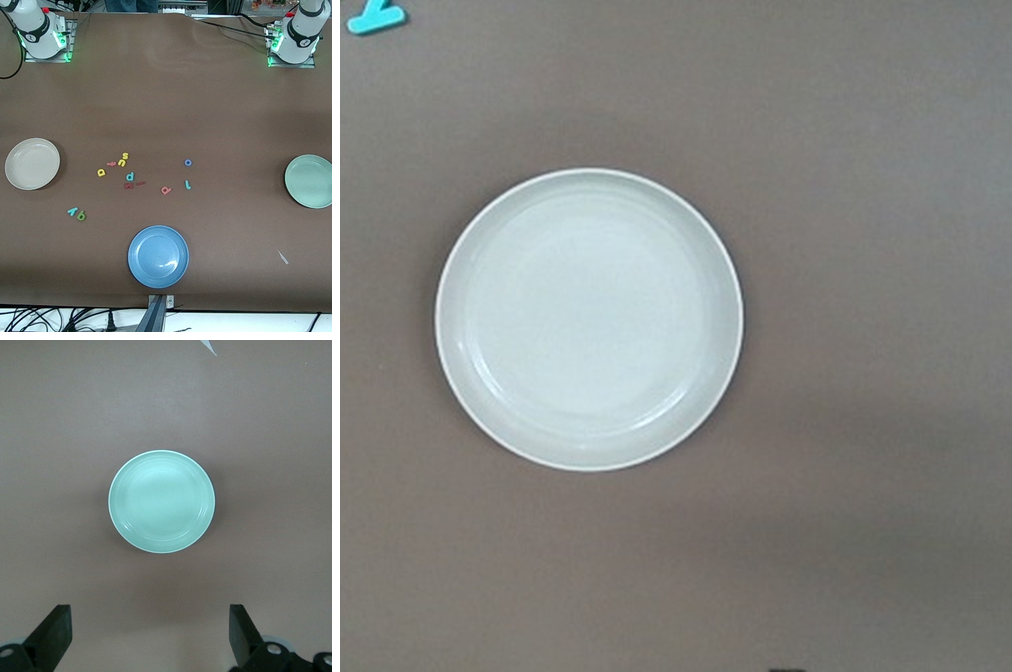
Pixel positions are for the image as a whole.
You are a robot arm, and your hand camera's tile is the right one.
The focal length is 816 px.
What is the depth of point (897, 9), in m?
0.50
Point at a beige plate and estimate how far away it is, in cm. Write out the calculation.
Pixel: (586, 320)
Endpoints: (435, 320), (744, 320)
Size in the image = 744 - 435 = 309 px
True size: about 20.0 cm
Depth = focal length * true size / size in the image = 816 * 20.0 / 309 = 52.8 cm
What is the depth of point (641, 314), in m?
0.54
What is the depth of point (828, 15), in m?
0.50
